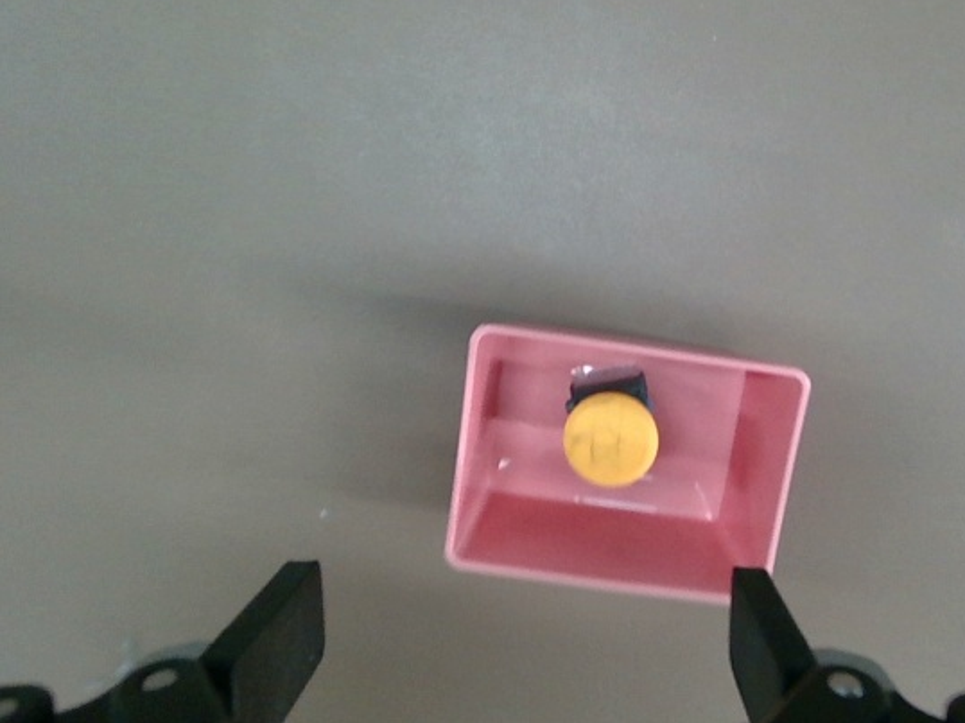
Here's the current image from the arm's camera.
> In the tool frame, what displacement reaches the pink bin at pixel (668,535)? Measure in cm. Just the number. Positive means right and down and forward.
[5.8, 6.6, 18.3]
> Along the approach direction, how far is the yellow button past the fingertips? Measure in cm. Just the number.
11.6
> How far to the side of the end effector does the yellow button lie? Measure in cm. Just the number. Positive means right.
2.6
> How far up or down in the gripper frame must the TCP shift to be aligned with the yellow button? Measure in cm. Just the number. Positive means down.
-0.6
